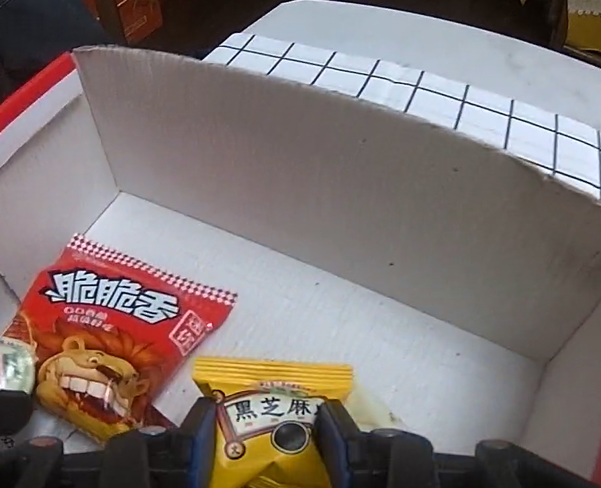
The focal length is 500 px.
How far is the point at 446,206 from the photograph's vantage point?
197mm

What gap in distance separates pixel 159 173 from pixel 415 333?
16.5cm

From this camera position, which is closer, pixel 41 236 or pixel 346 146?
pixel 346 146

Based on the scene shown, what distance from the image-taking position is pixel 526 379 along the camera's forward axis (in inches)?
8.88

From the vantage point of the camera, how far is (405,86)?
1.239ft

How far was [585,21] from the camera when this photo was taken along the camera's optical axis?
1.473 meters

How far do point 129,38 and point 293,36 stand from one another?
1.653m

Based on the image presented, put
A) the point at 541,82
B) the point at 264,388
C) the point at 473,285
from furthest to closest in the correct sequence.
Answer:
the point at 541,82
the point at 473,285
the point at 264,388

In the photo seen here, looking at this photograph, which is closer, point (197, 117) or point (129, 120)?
point (197, 117)

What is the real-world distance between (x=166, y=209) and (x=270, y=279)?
3.28 inches

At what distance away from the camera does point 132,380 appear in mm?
193

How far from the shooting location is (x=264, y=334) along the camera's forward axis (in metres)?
0.246

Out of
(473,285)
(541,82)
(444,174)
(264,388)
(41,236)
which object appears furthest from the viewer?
(541,82)

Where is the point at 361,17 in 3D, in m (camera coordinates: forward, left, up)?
(0.456, -0.062, 0.223)

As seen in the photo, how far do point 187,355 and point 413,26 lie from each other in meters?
0.375

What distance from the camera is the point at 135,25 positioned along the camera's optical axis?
5.920ft

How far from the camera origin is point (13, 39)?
0.591 metres

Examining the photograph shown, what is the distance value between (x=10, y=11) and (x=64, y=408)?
658 mm

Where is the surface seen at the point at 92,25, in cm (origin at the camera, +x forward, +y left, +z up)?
(70.4, 32.6, 36.2)

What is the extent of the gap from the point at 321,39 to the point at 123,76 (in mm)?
243

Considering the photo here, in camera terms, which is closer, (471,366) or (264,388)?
(264,388)

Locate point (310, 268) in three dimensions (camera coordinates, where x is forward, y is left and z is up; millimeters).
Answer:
(269, -5, -13)

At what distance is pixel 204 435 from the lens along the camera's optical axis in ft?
0.375
